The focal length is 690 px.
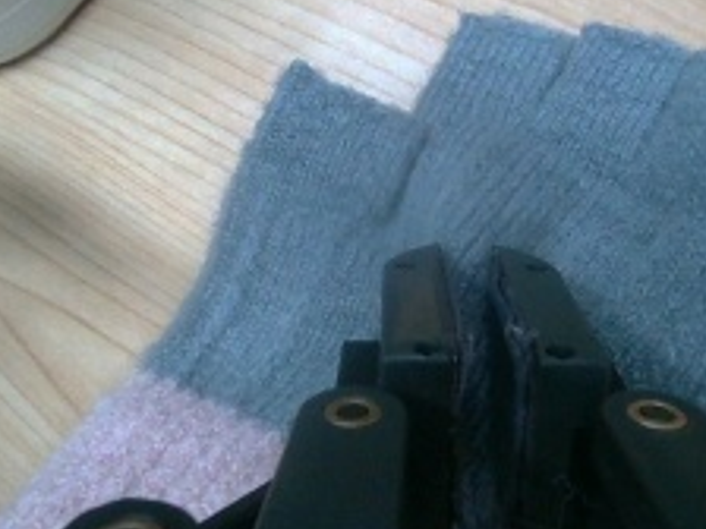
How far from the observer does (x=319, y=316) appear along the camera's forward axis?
0.11 m

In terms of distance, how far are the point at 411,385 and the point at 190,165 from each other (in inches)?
4.30

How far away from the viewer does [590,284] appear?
4.16 inches

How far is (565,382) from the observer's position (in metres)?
0.07

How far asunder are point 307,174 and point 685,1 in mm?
102

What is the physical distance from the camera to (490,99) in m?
0.13

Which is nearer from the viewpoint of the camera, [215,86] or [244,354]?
[244,354]

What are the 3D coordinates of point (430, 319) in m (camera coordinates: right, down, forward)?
(0.009, 0.007, 0.081)

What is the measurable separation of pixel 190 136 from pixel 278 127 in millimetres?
44

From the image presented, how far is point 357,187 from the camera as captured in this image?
121 millimetres

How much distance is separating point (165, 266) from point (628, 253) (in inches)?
3.94

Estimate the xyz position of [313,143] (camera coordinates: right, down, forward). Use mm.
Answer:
(-7, -23, 130)

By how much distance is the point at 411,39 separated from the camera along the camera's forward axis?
0.17 metres

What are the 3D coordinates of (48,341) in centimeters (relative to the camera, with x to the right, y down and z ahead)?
(-6.7, 1.7, 15.6)

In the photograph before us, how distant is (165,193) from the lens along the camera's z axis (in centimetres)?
16.5

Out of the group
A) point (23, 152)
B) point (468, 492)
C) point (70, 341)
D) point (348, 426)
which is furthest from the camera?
point (23, 152)

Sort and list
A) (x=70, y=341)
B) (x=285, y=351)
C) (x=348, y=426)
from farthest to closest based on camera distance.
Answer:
(x=70, y=341) → (x=285, y=351) → (x=348, y=426)

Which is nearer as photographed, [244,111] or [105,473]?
[105,473]

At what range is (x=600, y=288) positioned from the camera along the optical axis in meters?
0.10

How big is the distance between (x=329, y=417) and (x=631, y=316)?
0.06 meters

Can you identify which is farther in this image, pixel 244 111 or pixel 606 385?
pixel 244 111

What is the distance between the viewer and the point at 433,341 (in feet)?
0.25
